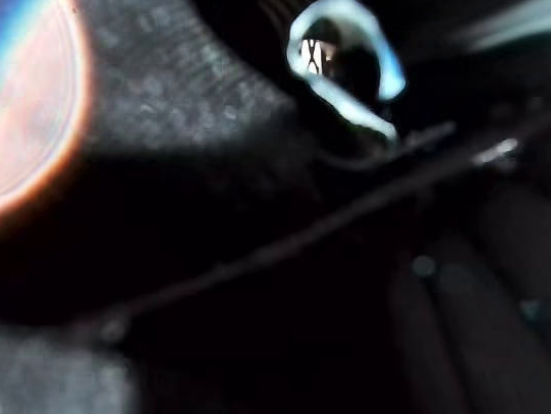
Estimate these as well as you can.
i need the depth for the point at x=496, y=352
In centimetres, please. About 5.7 centimetres.
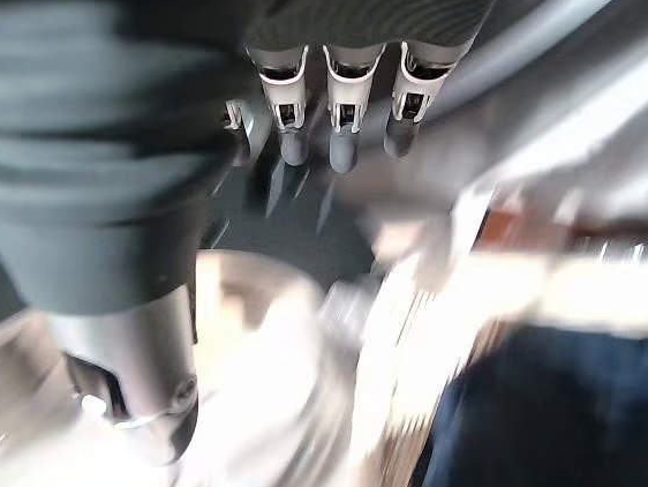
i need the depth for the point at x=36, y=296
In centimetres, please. About 5.8 centimetres.
